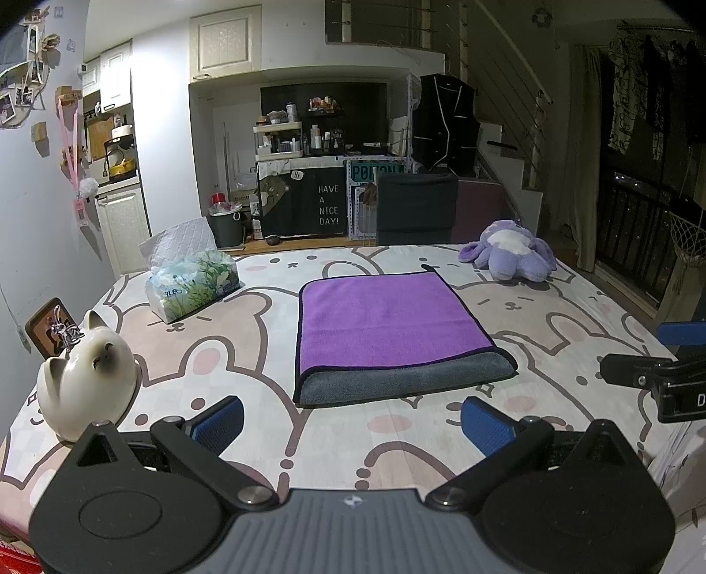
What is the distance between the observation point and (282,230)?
2291mm

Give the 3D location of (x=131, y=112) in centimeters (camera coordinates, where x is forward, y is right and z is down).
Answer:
(169.1, -167.3, -158.8)

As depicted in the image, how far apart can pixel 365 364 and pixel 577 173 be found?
3211 millimetres

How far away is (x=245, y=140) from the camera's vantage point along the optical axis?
218.9cm

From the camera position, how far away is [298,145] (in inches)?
79.25

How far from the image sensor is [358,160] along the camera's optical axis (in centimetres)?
203.0

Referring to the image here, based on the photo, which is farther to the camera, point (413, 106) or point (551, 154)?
point (551, 154)

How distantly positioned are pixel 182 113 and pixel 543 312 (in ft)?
7.387

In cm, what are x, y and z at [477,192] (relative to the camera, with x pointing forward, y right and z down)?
(192.5, 81.7, -85.0)

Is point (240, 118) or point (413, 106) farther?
point (240, 118)

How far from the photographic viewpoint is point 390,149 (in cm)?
227.0

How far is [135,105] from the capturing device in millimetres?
1493

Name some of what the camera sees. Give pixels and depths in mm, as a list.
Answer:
- white cat-shaped pot (84, 375): 297 mm
- bunny-print table (247, 336): 505 mm
- tissue pack (190, 283): 539 mm
- dark chair (417, 208): 1378 mm
- purple towel (388, 318): 535 mm
- purple plush toy (512, 256): 633 mm

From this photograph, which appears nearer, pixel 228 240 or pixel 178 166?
pixel 178 166

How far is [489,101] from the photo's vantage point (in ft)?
5.992

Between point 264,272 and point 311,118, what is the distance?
5.959 ft

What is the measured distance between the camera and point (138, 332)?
0.513 meters

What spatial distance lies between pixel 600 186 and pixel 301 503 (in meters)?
3.520
